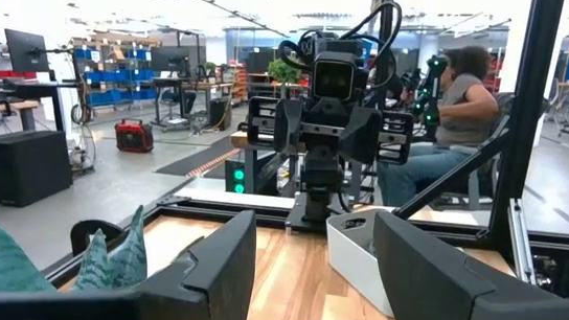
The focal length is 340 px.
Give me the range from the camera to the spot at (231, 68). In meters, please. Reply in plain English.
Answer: The spot at (231, 68) is at a depth of 5.35 meters.
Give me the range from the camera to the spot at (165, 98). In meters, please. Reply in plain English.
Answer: The spot at (165, 98) is at a depth of 5.66 meters.
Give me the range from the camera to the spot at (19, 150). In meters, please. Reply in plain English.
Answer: The spot at (19, 150) is at a depth of 2.91 meters.
